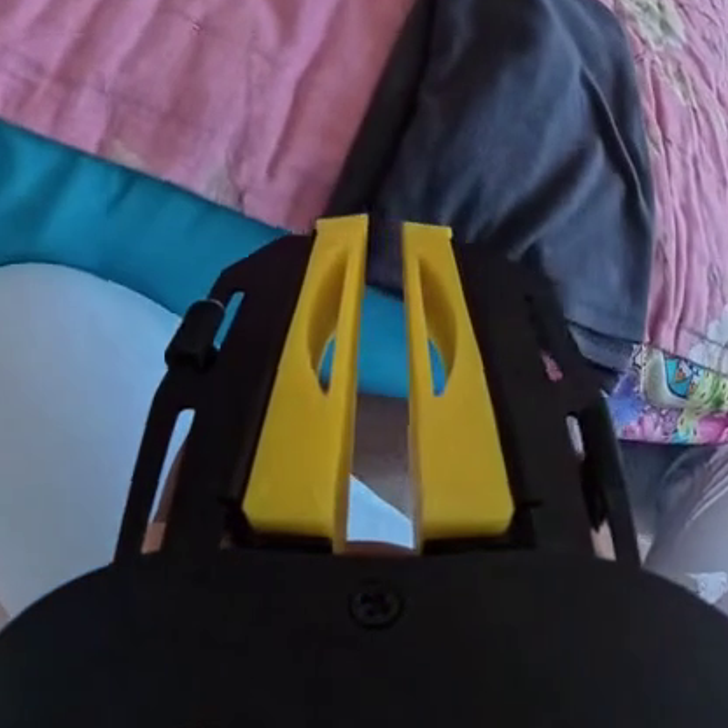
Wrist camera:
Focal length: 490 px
Relative to the surface at x=440, y=490, how far back does the surface at x=72, y=170 sit? Measure in meters. Return JSON.
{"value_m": 0.141}
So how far away from us is the surface at x=720, y=370 in this picture? Measure in meters. Return JSON.
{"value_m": 0.464}
Camera-wise, the surface at x=683, y=9 or the surface at x=88, y=177, which is closer? Return JSON.
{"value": "surface at x=88, y=177"}
Please tell me the depth of the surface at x=300, y=427 as seen from the camera. Measure in meters. Return JSON.
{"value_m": 0.078}
Distance of the surface at x=343, y=196 from the lens? Measure in meters. Return JSON.
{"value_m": 0.253}
What is the Euclidean distance between the surface at x=88, y=177 and the surface at x=343, y=196? Measure in meters. Return JSON.
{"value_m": 0.136}
